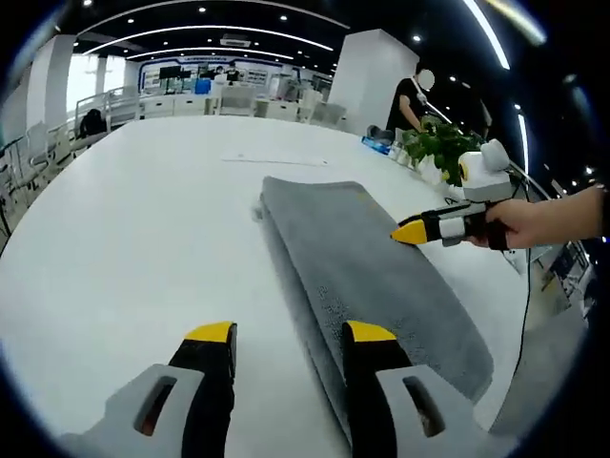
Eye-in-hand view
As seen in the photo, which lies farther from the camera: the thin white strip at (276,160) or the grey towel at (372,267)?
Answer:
thin white strip
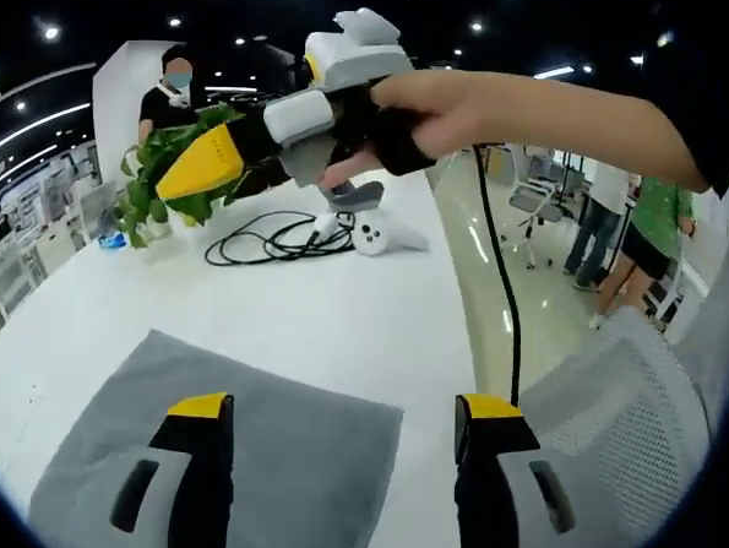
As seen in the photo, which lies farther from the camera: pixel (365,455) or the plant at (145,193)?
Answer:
plant at (145,193)
